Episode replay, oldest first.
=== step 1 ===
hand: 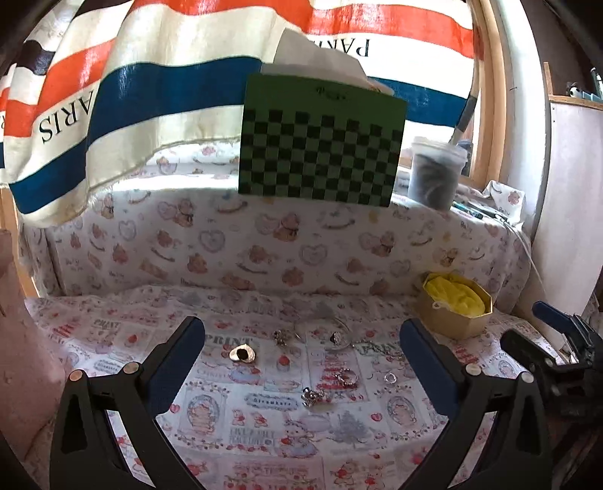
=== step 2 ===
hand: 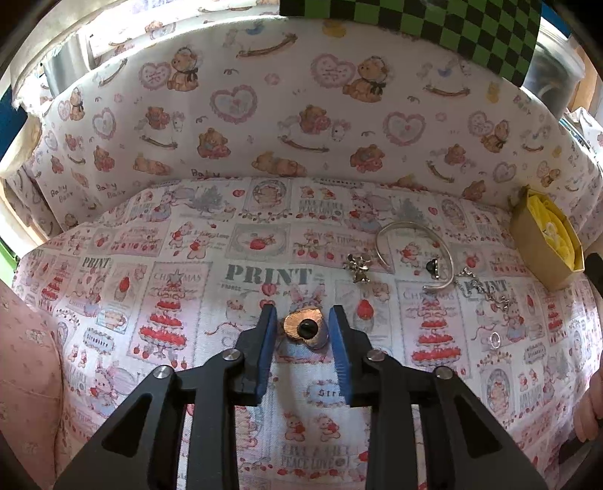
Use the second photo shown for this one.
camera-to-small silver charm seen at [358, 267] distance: 14.8 centimetres
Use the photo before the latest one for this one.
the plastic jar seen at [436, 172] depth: 28.2 centimetres
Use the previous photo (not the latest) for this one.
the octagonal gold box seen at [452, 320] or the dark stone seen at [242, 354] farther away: The octagonal gold box
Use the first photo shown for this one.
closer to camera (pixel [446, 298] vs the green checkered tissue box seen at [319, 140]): The green checkered tissue box seen at [319, 140]
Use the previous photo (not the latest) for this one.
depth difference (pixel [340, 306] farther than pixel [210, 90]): 10.6 centimetres
